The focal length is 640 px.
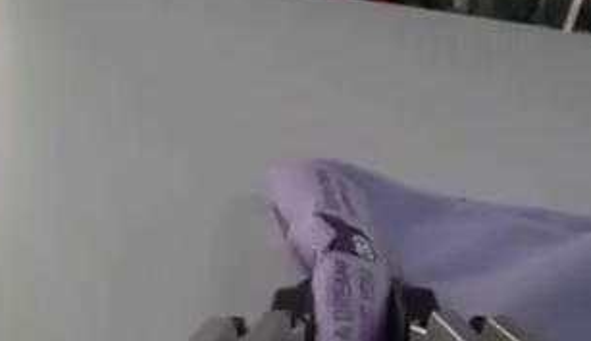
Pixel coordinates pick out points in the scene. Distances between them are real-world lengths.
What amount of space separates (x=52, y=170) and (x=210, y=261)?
0.087m

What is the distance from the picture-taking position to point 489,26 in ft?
1.660

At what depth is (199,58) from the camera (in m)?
0.385

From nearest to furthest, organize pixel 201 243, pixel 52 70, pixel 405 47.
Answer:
pixel 201 243
pixel 52 70
pixel 405 47

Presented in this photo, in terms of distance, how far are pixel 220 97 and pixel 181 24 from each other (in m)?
0.097

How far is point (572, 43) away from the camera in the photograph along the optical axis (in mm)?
500

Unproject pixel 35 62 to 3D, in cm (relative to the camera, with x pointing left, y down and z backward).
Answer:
(14.4, -6.0, -35.3)

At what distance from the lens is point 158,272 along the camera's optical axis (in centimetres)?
24.0

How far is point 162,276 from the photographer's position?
0.239m

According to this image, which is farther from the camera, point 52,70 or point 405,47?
point 405,47

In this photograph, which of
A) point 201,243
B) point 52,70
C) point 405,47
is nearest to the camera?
point 201,243

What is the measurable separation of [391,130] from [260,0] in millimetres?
180

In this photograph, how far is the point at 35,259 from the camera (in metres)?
0.237

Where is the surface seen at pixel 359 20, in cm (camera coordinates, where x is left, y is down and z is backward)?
(-4.8, -11.2, -47.1)

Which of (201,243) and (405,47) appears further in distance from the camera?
(405,47)

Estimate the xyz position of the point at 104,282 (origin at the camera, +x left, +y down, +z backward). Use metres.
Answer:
(0.069, 0.040, -0.232)

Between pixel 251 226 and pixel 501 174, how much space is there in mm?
142

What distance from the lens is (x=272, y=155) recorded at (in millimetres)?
314

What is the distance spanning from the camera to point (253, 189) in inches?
11.38

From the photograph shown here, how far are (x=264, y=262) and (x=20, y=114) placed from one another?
0.488ft

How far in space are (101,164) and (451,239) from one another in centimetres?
15.8

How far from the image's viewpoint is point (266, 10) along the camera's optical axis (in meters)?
0.462
